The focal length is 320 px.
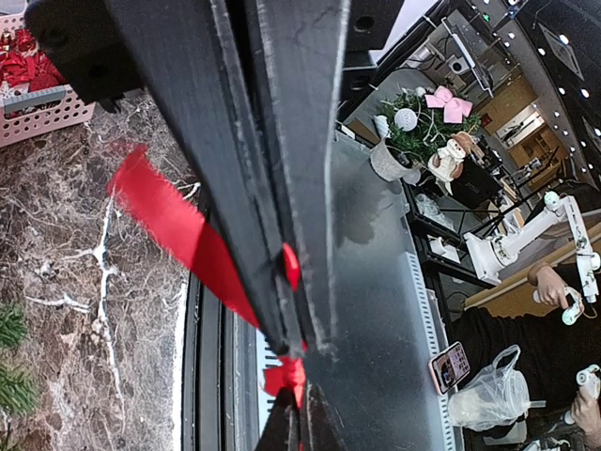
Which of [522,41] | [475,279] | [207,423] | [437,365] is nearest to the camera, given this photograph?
[207,423]

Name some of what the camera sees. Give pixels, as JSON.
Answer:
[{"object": "ribbon", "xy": [175, 225]}]

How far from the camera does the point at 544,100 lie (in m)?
3.52

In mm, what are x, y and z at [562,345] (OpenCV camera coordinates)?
(764, 335, 646)

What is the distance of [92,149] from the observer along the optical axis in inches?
14.57

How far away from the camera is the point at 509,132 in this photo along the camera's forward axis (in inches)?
156.32

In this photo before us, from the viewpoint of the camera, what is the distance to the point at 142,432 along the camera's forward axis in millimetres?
246

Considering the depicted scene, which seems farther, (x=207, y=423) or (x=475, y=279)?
(x=475, y=279)

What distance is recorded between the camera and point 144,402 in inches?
10.40

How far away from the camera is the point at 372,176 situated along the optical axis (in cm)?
76.7

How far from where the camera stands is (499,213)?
129.29 inches

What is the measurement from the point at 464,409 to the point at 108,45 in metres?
0.66

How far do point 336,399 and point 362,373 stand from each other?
2.71 inches

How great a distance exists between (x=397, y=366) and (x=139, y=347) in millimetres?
401

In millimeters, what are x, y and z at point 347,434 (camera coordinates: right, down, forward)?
(74, 277, 366)

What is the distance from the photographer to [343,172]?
69.4cm

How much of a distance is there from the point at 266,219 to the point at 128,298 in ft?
1.06

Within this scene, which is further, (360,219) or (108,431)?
(360,219)
